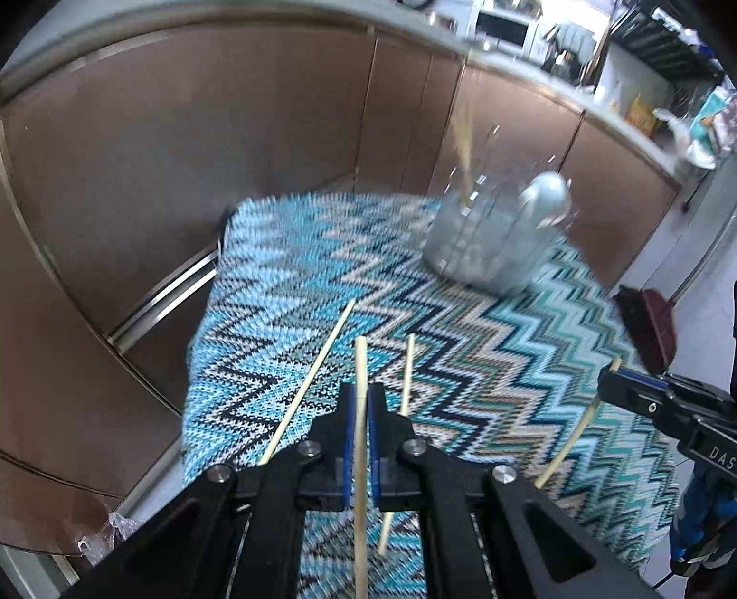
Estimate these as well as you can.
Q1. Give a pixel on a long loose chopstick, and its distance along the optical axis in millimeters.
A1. 309,378, 230 mm

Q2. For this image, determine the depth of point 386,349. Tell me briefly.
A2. In camera coordinates, point 386,349 has a depth of 264 mm.

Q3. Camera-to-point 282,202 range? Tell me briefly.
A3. Point 282,202 is at a depth of 389 mm.

